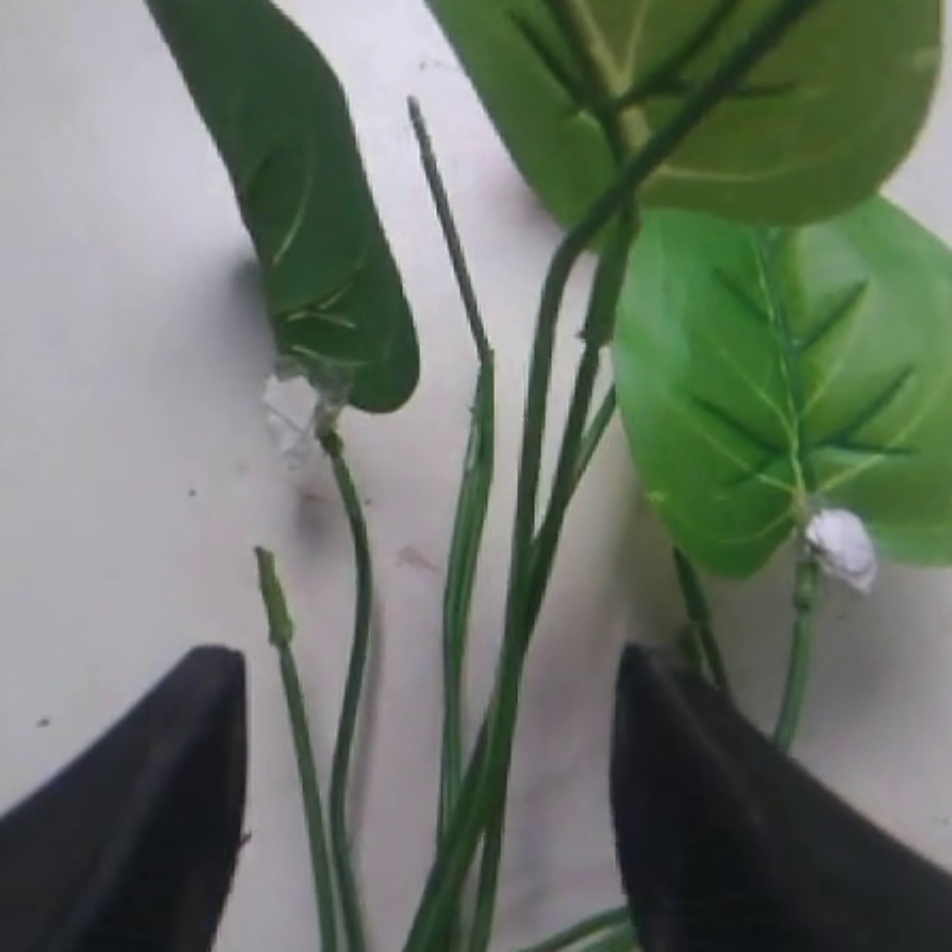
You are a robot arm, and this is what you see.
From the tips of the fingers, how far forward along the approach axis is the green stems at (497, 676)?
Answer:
That'd be 0.089 m.
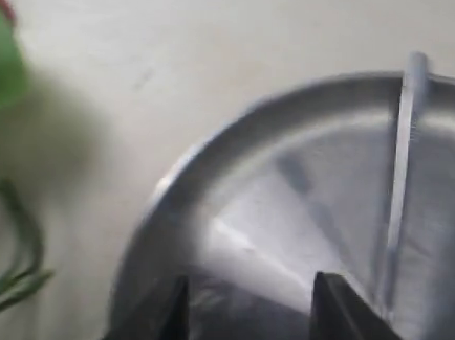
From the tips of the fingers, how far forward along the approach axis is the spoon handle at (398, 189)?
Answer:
That'd be 0.120 m.
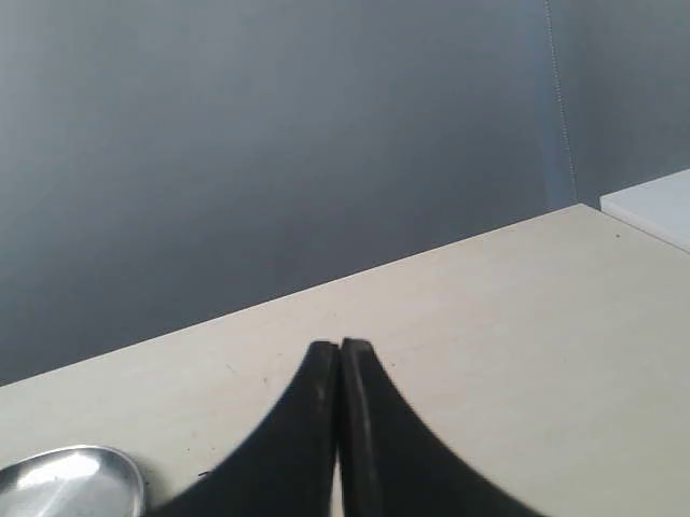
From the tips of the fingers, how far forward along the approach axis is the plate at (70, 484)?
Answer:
That'd be 0.244 m.
